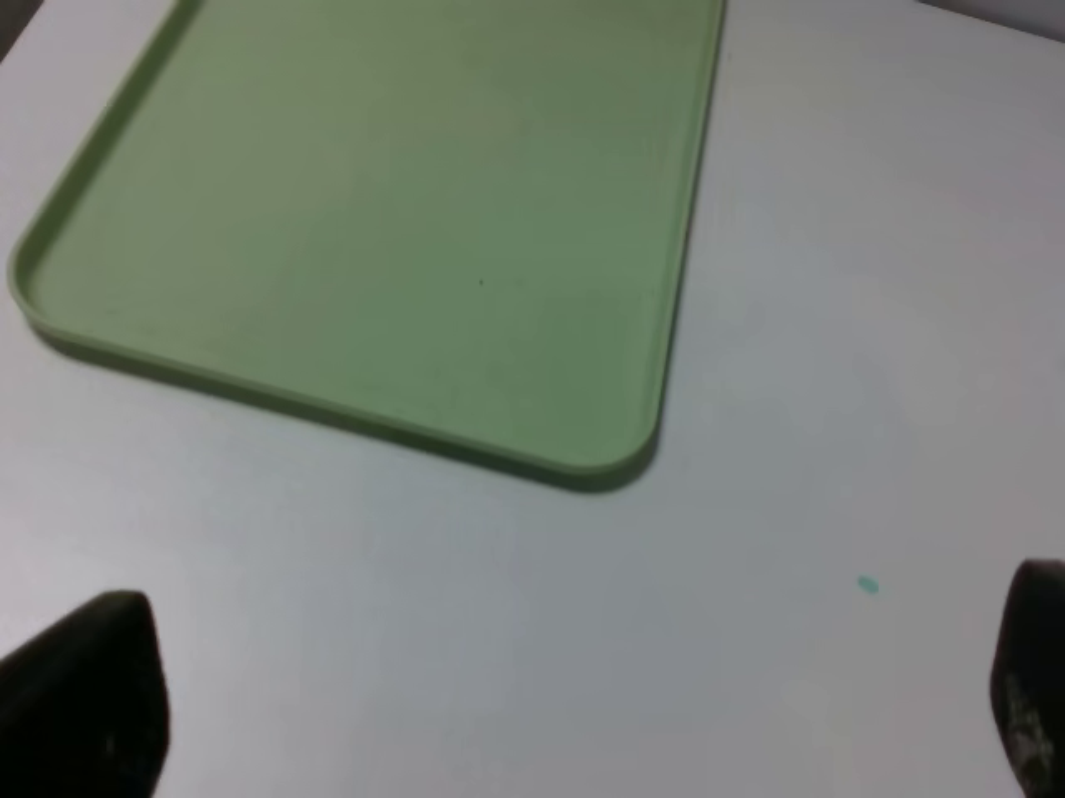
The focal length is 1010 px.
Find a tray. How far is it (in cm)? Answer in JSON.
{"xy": [383, 216], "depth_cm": 43.8}
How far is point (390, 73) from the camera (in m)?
0.485
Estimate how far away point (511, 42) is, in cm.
50.9
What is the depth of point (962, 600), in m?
0.381
